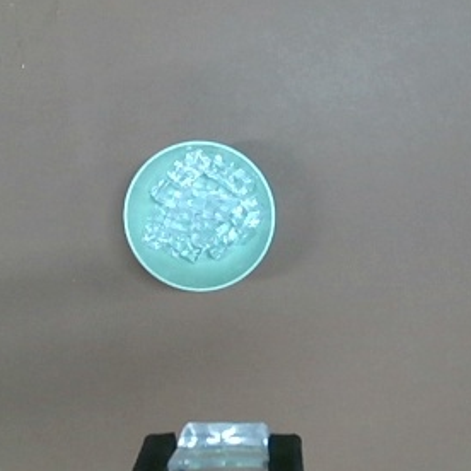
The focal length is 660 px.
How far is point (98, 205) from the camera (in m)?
0.630
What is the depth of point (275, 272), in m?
0.641
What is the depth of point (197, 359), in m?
0.650
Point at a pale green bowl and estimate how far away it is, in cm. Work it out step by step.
Position in the image: (202, 277)
Opposite edges: (123, 216), (273, 216)
Apparent size = 273 - 123 = 150 px
Actual size ≈ 13.5 cm
Distance = focal length × actual size / apparent size = 660 × 13.5 / 150 = 59.4 cm
